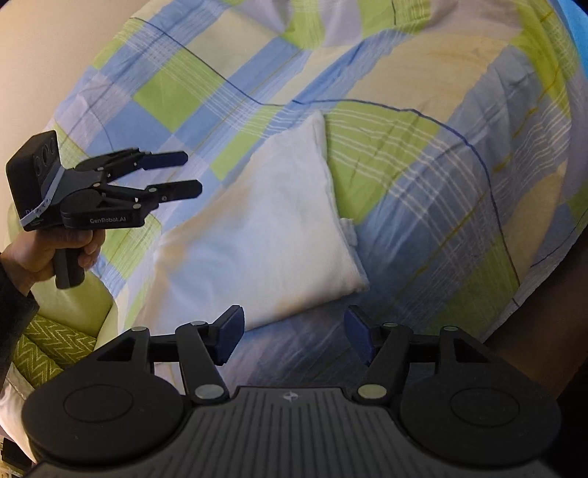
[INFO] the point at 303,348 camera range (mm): 173
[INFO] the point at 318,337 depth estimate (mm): 170
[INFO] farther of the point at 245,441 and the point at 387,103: point at 387,103
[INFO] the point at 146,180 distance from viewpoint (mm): 523
